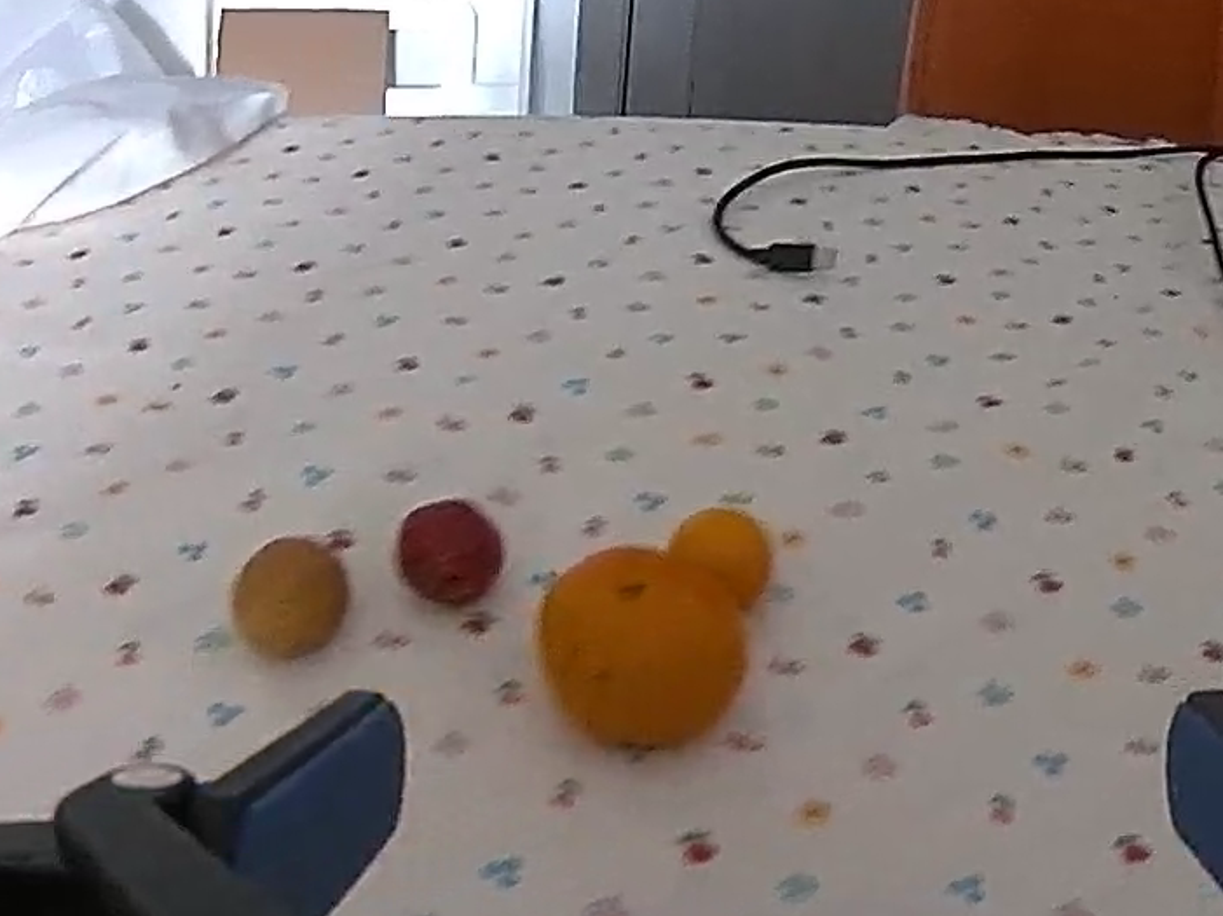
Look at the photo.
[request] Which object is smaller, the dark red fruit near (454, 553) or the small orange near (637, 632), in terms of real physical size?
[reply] The dark red fruit
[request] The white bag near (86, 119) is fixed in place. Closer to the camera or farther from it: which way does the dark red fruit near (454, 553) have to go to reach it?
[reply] Farther
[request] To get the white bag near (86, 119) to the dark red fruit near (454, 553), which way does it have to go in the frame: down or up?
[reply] Down
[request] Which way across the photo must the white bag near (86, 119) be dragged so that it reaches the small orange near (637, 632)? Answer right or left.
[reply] Right
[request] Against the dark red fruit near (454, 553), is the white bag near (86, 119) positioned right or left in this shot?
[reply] Left
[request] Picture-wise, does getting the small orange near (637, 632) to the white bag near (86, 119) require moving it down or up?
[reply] Up
